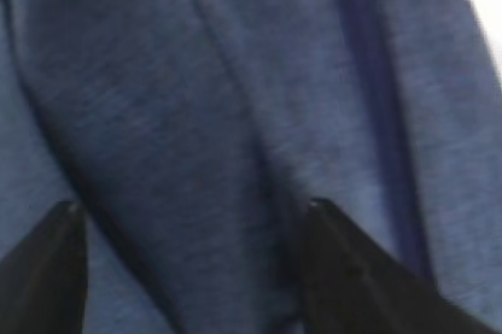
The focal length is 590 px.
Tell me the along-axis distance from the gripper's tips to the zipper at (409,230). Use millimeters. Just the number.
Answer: 8
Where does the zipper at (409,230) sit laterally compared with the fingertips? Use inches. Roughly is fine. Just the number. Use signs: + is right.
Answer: 2
